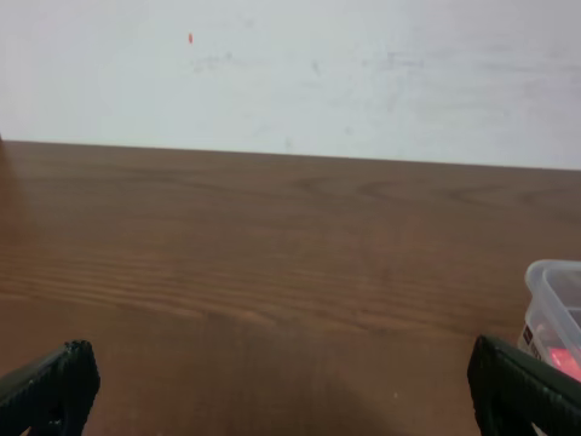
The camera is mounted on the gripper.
Question: How far away does pixel <372, 96> sit from the point where this was shot? Give it in mm. Return JSON.
Answer: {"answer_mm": 564}

Question: What's the distance to pixel <195, 405> from the camera position? Give it in mm. Return JSON.
Answer: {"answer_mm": 261}

Question: Give me the range from the camera to pixel <409, 137>. Give it in mm. Return JSON.
Answer: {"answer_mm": 590}

